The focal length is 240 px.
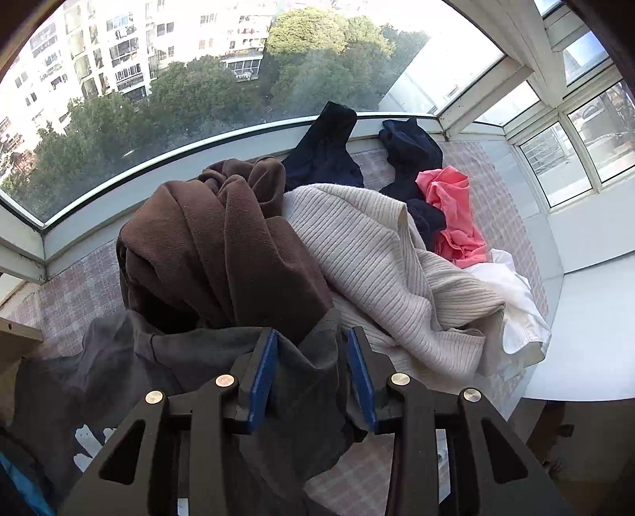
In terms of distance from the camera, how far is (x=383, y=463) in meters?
0.313

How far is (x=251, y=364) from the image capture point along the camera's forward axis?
0.081 metres

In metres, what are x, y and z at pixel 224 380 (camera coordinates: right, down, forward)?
(-0.030, 0.037, 0.070)

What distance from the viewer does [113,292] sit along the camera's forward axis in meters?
0.264

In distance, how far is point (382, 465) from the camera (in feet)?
1.023

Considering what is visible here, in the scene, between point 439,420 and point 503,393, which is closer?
point 439,420

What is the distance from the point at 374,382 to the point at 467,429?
3.5 cm

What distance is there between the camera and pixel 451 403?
60 mm

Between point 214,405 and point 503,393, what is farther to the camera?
point 503,393

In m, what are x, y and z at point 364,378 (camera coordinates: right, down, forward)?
(0.017, 0.039, 0.077)

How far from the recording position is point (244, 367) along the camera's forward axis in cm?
8.0

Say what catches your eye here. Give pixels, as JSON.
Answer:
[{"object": "grey tee", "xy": [198, 349]}]

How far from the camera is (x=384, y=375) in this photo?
76 millimetres

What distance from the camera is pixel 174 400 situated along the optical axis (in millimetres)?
61

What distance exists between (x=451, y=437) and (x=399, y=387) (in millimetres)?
26

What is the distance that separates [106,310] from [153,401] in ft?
1.039

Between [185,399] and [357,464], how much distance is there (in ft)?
1.286
